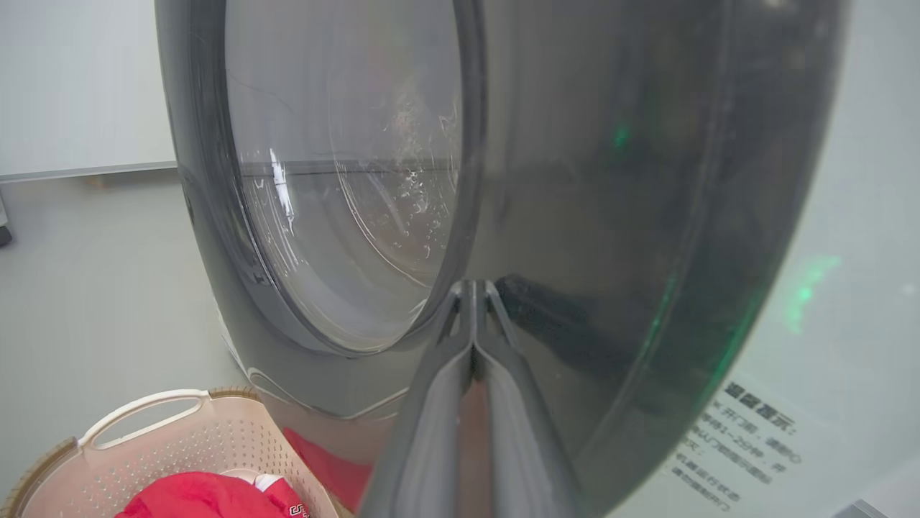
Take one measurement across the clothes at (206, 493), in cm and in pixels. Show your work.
Actual size: about 15.6 cm
Edge pixels: (137, 493), (297, 493)
Size in pixels = 297 - 137 = 160 px
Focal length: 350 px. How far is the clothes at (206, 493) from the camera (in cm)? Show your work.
Distance = focal length * actual size / size in pixels = 350 * 15.6 / 160 = 34.1 cm
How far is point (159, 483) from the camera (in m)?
0.348
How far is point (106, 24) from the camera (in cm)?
72.8
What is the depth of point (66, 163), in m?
0.800
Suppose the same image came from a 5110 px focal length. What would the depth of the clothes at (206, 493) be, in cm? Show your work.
Distance = focal length * actual size / size in pixels = 5110 * 15.6 / 160 = 498.2 cm
